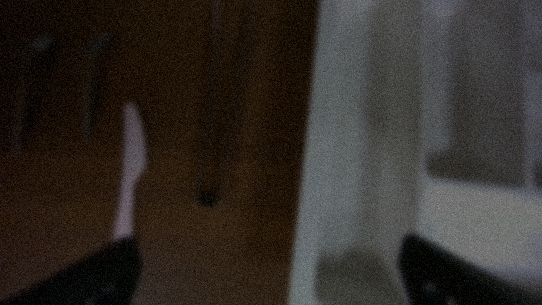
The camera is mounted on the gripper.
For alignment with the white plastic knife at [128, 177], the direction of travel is left.
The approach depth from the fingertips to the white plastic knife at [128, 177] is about 16.0 centimeters.
